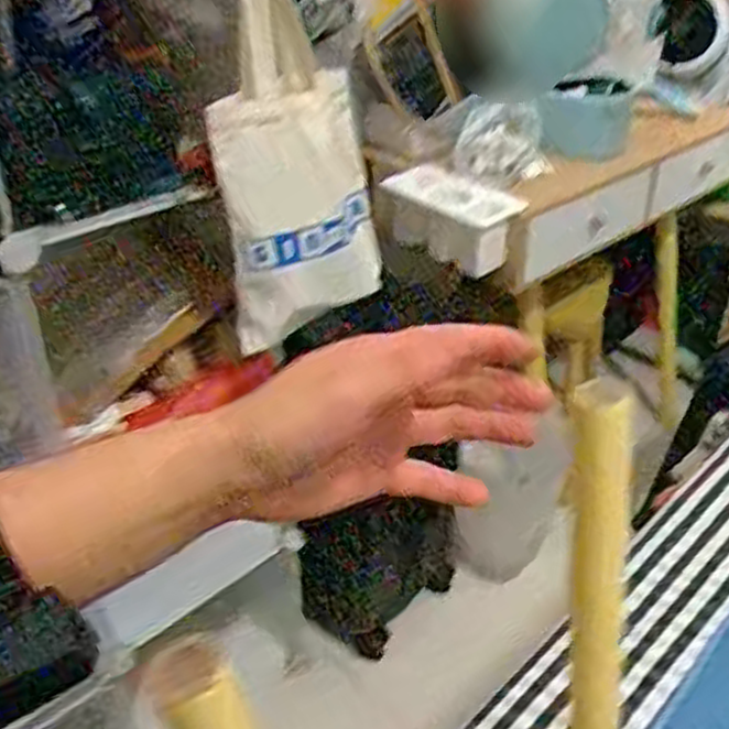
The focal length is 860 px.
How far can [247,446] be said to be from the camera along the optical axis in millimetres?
362

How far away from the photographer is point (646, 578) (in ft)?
2.51

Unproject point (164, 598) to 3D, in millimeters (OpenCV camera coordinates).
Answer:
(-266, 313, 1171)

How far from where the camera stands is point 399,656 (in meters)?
1.57

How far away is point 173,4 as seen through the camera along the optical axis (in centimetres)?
96.7

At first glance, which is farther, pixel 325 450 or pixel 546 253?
pixel 546 253

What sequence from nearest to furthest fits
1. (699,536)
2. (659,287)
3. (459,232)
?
(699,536), (459,232), (659,287)

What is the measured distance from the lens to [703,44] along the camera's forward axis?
1.78 metres

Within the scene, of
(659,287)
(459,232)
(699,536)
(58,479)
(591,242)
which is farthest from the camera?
(659,287)

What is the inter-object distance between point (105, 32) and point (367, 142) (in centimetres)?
71.5

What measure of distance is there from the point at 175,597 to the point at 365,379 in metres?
0.91

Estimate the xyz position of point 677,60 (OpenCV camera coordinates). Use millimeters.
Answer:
(658, -640, 1753)

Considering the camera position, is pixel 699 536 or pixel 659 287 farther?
pixel 659 287

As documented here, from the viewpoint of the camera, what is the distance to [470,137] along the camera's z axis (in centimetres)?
138.1

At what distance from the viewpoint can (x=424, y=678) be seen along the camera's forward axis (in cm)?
156.3

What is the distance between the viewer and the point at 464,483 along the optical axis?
1.353ft

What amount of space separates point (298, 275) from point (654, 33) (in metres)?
1.14

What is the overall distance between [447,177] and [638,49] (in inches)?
21.76

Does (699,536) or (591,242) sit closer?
(699,536)

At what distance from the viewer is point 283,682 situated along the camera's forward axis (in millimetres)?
1514

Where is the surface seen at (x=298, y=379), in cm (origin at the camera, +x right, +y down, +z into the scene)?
(-2.7, 0.6, 35.4)

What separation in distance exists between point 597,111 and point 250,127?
865 millimetres

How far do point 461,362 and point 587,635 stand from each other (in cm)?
17.1
